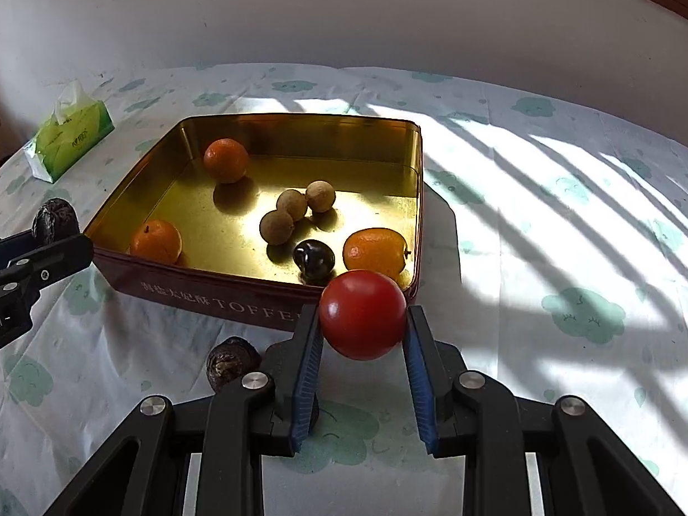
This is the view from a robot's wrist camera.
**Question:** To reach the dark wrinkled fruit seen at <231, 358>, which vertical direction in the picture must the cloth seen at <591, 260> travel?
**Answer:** Down

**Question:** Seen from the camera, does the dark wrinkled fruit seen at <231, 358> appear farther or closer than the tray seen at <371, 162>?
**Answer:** Closer

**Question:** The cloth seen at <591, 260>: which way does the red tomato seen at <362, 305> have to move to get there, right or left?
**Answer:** Right

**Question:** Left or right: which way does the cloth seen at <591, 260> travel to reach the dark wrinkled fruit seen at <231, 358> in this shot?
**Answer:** Left

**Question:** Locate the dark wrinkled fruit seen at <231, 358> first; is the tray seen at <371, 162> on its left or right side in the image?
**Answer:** Right

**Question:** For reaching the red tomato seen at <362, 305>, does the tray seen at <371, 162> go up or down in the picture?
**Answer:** Down

